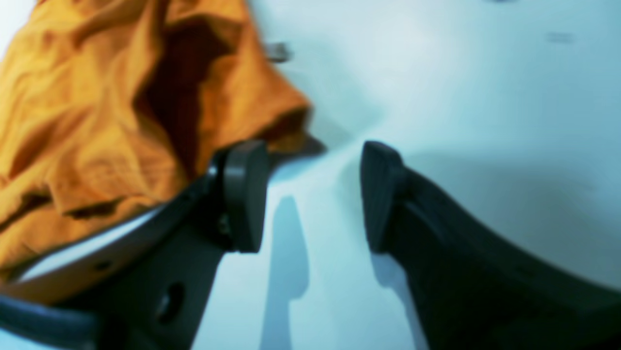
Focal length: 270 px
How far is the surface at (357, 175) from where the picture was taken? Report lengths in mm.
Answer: 140
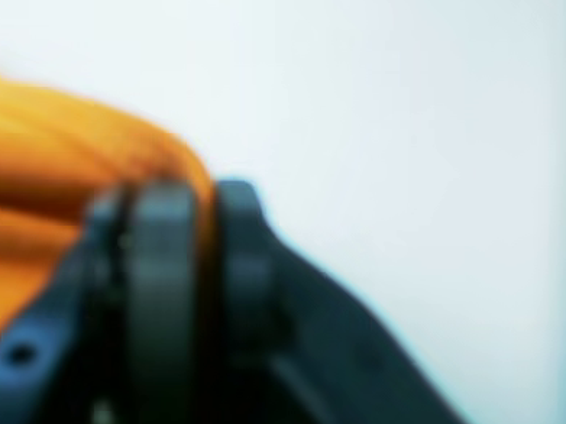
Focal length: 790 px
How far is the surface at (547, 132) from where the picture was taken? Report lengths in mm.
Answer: 221
